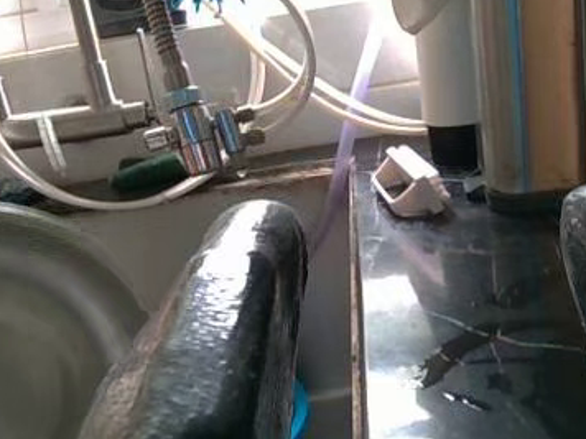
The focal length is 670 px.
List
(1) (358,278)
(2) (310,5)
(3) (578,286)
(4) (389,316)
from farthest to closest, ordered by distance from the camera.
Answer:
(2) (310,5) → (1) (358,278) → (4) (389,316) → (3) (578,286)

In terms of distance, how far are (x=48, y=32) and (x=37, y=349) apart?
375mm

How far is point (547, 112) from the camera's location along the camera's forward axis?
1.091ft

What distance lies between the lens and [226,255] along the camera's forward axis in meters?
0.074

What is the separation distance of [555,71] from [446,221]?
9.7 centimetres

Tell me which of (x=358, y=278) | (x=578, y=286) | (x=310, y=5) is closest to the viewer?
(x=578, y=286)

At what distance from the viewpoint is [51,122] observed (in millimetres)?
568

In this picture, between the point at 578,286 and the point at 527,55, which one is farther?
the point at 527,55

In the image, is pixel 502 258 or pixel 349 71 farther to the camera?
pixel 349 71

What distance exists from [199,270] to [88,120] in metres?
0.534

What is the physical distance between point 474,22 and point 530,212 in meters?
0.108

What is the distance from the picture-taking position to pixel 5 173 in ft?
2.051

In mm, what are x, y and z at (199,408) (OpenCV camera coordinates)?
(-8, 16, 56)

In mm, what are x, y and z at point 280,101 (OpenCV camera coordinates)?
(-8, -76, 412)

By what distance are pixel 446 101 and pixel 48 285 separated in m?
0.275

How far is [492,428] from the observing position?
7.44 inches

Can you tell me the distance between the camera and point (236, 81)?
582 mm

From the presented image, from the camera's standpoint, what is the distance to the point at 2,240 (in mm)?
322

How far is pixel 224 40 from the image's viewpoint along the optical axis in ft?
1.899

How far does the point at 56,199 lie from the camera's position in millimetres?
568

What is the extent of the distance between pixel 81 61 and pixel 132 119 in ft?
0.292

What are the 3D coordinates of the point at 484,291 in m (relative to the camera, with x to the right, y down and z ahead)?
(0.081, 0.030, 0.272)

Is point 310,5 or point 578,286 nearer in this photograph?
point 578,286
